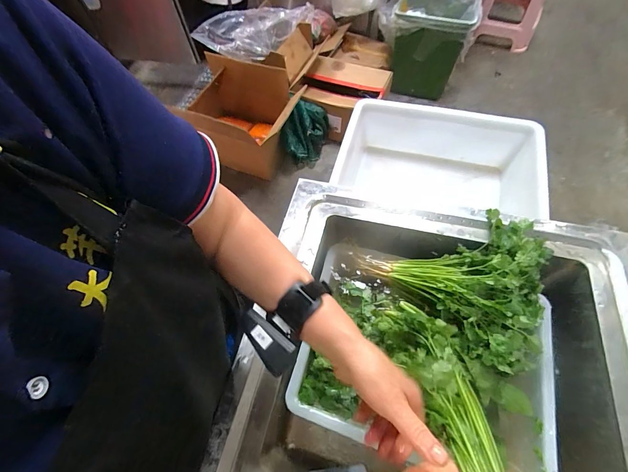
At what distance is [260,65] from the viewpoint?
143.5 centimetres

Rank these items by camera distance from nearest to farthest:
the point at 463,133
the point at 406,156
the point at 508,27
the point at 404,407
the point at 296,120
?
the point at 404,407 < the point at 463,133 < the point at 406,156 < the point at 296,120 < the point at 508,27

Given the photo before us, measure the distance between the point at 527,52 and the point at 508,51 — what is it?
0.109 metres

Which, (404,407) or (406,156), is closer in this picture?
(404,407)

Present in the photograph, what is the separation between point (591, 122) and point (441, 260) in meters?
1.701

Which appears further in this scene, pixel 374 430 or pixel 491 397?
pixel 491 397

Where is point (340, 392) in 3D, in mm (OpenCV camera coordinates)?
(44, 263, 504)

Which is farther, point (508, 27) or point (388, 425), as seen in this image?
point (508, 27)

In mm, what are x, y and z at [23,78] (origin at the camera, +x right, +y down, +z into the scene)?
(-141, -76, 146)

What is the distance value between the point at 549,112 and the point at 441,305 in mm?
1682

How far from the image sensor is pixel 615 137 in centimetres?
153.9

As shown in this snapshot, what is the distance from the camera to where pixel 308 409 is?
1.602ft

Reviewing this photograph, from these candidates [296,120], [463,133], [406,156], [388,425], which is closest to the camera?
[388,425]

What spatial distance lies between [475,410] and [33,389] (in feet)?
1.314

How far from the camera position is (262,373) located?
445 millimetres

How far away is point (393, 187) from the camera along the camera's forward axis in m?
0.988

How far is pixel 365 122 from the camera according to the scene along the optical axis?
91.6 cm

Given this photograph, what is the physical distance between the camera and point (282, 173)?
1.615 metres

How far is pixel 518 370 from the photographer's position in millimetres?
488

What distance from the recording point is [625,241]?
0.514 metres

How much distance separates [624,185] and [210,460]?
6.719ft

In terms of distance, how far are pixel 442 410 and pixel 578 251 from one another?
40.1cm

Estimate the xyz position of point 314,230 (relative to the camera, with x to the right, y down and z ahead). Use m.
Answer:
(0.000, -0.010, 0.571)
